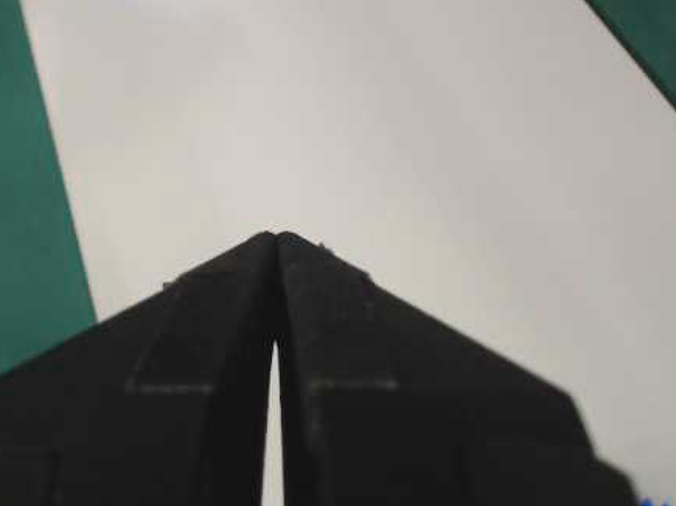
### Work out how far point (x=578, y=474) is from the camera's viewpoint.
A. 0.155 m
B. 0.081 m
B

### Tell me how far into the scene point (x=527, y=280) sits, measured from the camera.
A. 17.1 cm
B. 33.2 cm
B

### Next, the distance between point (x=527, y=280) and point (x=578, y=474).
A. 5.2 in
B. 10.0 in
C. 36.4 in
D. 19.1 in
B

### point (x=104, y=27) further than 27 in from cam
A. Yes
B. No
B

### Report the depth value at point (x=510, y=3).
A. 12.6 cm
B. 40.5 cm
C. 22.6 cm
B

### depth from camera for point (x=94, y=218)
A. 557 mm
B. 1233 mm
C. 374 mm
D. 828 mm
C

